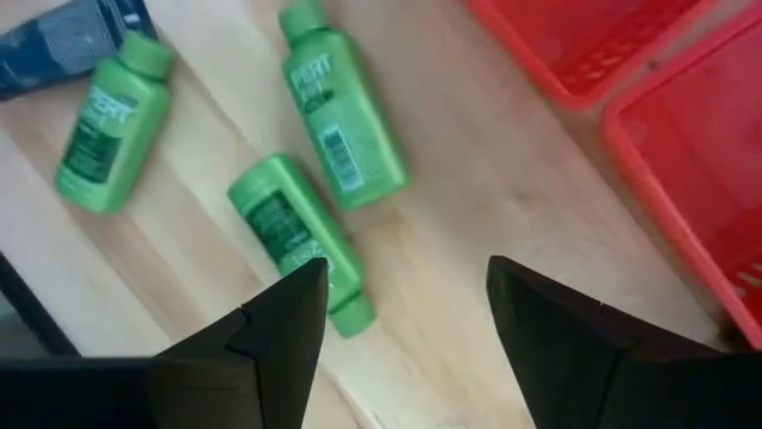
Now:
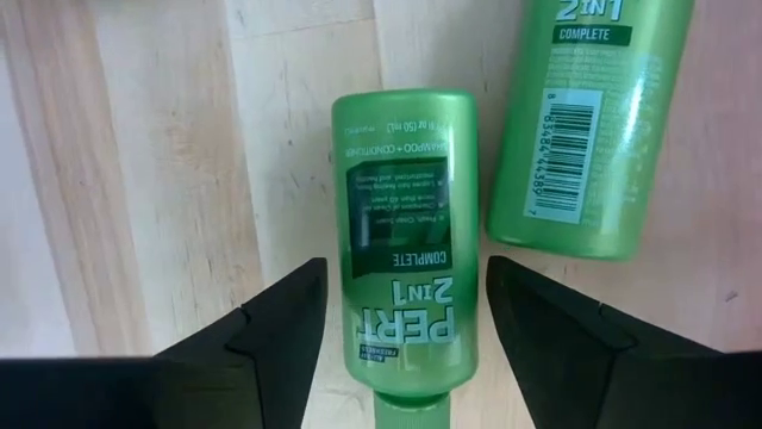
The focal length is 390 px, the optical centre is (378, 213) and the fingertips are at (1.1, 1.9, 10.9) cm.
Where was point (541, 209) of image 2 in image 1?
[347, 186]
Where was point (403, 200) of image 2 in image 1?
[272, 219]
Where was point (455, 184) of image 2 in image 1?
[292, 198]
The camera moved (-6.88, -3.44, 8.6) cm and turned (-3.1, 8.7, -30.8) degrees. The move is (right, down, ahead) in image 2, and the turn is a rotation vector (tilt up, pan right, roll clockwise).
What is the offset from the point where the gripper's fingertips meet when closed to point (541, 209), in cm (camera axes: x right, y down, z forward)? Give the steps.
Match in image 1: (347, 186)
Lens distortion: small
Corrected for the turn = (347, 186) rotated by (3.1, -8.7, 30.8) degrees = (313, 137)
Shift in x = 313 − 541 = -228 px
Pixels from centre = 313 − 378 = -65 px
Depth = (focal length × move right − pixels from centre × move ahead) / shift = (390 × (-6.88) − (-65) × 8.6) / (-228) = (-2683.2 − (-559)) / (-228) = -2124.2 / (-228) = 9.3 cm
Right of the camera = (x − centre x) × depth / focal length = (541 − 378) × 9.3 / 390 = 3.9 cm
Down from the camera = (y − centre y) × depth / focal length = (209 − 213) × 9.3 / 390 = -0.1 cm
Offset = (right, down, depth) − fingertips = (3.9, -0.1, 9.3) − (1.1, 1.9, 10.9) = (2.8, -2.0, -1.6) cm
Between the fingers? no
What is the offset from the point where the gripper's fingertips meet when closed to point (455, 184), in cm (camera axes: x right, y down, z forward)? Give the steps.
Match in image 1: (292, 198)
Lens distortion: small
Corrected for the turn = (292, 198) rotated by (3.1, -8.7, 30.8) degrees = (256, 116)
Shift in x = 256 − 455 = -199 px
Pixels from centre = 256 − 378 = -122 px
Depth = (focal length × move right − pixels from centre × move ahead) / shift = (390 × (-6.88) − (-122) × 8.6) / (-199) = (-2683.2 − (-1049.2)) / (-199) = -1634 / (-199) = 8.2 cm
Right of the camera = (x − centre x) × depth / focal length = (455 − 378) × 8.2 / 390 = 1.6 cm
Down from the camera = (y − centre y) × depth / focal length = (184 − 213) × 8.2 / 390 = -0.6 cm
Offset = (right, down, depth) − fingertips = (1.6, -0.6, 8.2) − (1.1, 1.9, 10.9) = (0.5, -2.5, -2.7) cm
Between the fingers? no
